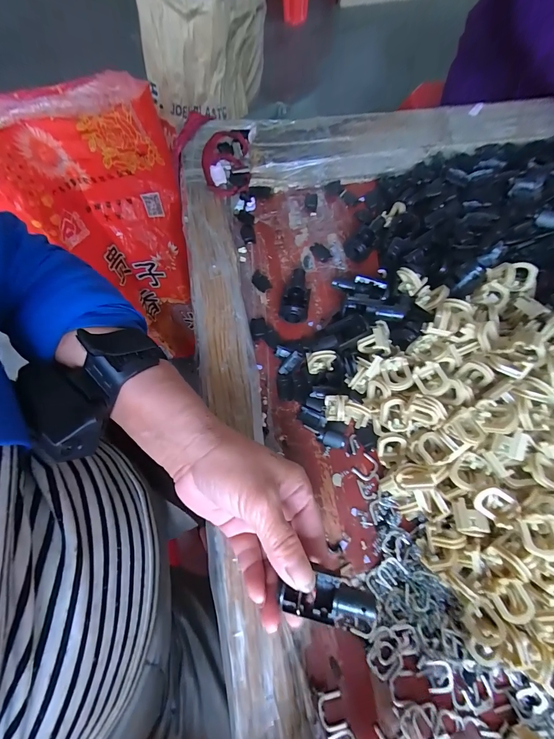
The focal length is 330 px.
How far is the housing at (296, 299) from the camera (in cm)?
30.9
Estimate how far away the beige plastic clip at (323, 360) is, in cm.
28.2
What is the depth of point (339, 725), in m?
0.211
